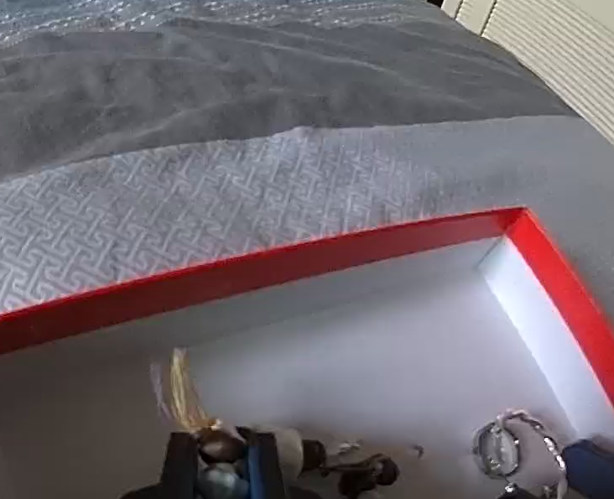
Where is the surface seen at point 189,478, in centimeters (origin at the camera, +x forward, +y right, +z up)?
(9.3, -2.2, -4.5)

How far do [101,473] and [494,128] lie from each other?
0.308 meters

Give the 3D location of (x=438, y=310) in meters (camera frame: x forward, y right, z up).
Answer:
(0.193, 0.051, -0.022)

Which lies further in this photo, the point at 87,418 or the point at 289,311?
the point at 289,311

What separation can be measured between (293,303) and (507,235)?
10.1cm

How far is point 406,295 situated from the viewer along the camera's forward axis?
0.188 meters

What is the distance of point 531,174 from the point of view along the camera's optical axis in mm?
295

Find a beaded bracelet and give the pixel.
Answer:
(218, 487)

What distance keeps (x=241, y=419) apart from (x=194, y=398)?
0.016 meters

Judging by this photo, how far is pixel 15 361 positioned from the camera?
0.360 ft

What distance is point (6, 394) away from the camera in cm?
11.5

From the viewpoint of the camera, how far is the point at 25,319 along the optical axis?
10.4cm

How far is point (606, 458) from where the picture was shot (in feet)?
0.468

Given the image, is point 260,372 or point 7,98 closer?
point 260,372

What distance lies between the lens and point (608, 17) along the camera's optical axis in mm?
887

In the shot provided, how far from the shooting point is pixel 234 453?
108 mm

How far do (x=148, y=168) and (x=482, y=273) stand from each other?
144 millimetres

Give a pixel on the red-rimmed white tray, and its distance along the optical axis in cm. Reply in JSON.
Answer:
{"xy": [230, 276], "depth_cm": 13.4}
